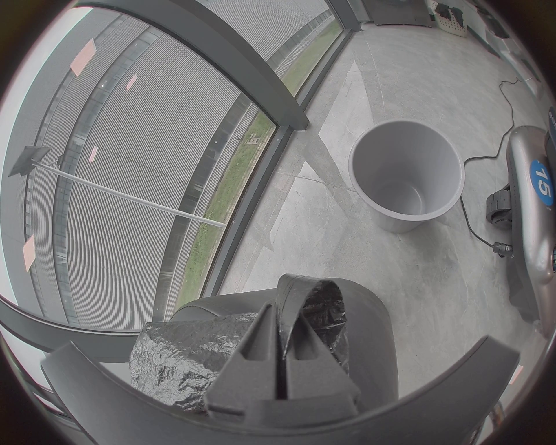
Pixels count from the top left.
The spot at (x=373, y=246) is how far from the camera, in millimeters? ~407 millimeters.
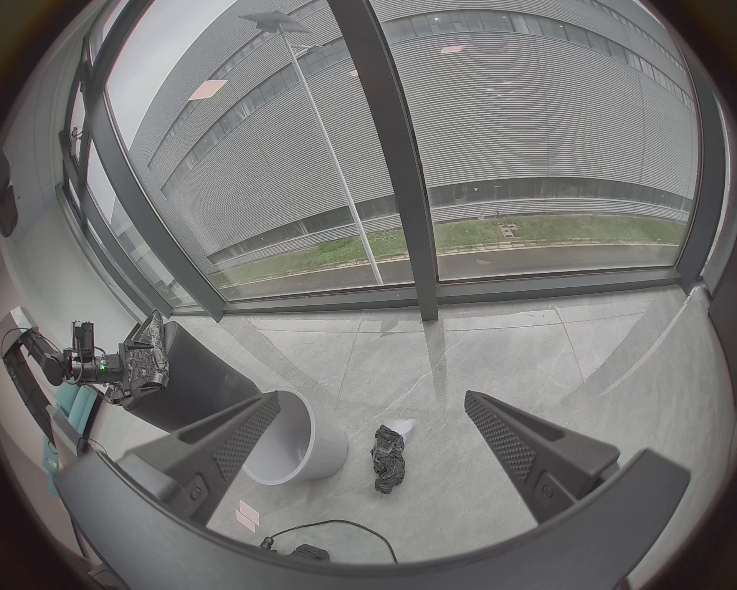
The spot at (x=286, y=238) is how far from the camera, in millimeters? ~741 millimeters.
